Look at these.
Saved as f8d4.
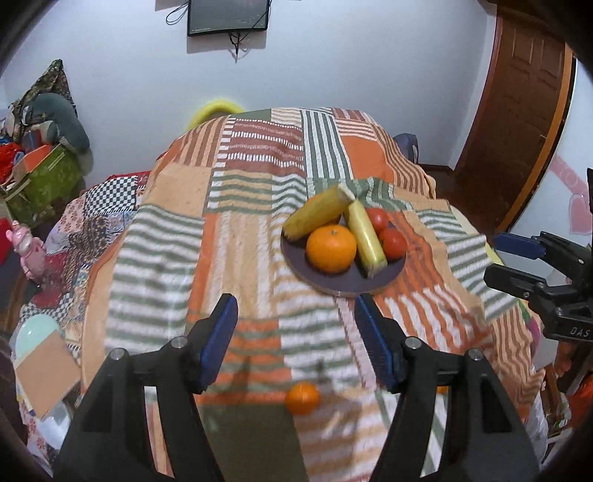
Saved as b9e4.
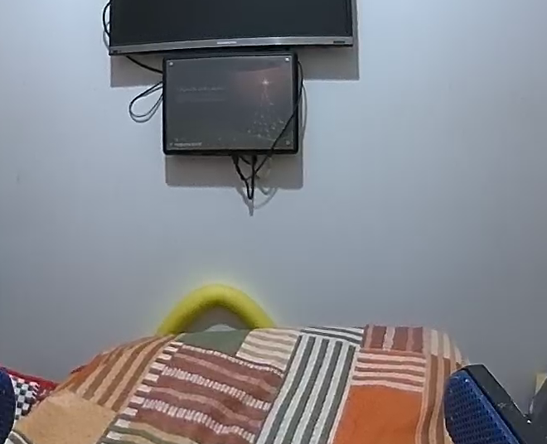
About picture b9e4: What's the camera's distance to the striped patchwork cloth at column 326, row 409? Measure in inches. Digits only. 28.2
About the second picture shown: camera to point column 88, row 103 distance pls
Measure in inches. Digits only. 60.1
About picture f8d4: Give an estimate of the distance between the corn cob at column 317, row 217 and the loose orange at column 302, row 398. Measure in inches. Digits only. 8.5
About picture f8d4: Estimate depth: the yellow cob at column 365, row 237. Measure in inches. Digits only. 12.0
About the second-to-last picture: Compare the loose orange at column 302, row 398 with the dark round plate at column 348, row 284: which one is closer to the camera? loose orange
